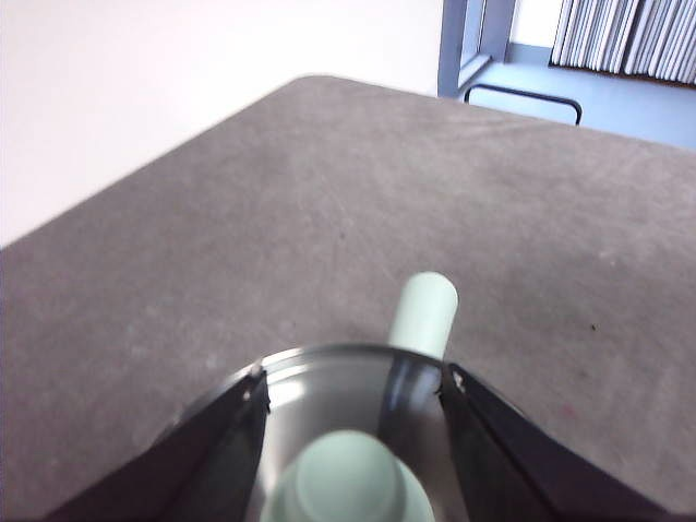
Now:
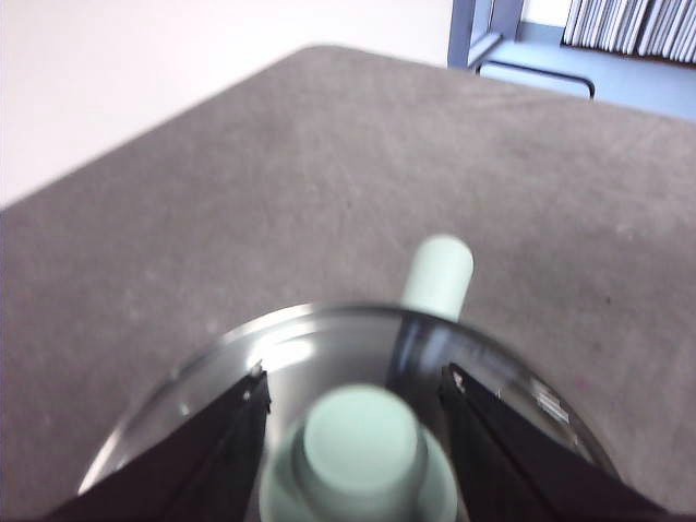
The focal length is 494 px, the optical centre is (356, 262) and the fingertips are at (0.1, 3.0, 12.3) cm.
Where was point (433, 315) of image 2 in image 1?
[420, 353]
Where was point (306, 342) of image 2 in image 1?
[301, 380]
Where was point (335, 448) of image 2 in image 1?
[323, 491]
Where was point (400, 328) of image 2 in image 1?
[391, 365]
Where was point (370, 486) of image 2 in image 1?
out of view
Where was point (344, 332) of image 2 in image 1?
[335, 372]
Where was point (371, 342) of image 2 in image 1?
[361, 380]
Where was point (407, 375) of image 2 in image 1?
[395, 411]
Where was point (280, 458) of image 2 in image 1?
[276, 501]
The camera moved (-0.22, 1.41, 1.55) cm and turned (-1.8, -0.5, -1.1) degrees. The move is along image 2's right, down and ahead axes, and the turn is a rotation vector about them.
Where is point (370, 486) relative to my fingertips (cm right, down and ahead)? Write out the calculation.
In image 1: out of view, so can't triangulate
Depth ≈ 10.8 cm
Right of the camera = (x − centre x) × depth ÷ focal length = (370 − 356) × 10.8 ÷ 494 = 0.3 cm
Down from the camera = (y − centre y) × depth ÷ focal length = (486 − 262) × 10.8 ÷ 494 = 4.9 cm
Offset = (right, down, depth) − fingertips = (0.3, 4.9, 10.8) − (0.1, 3.0, 12.3) = (0.2, 1.9, -1.5) cm
If I closed now, would that point be between the fingertips? maybe
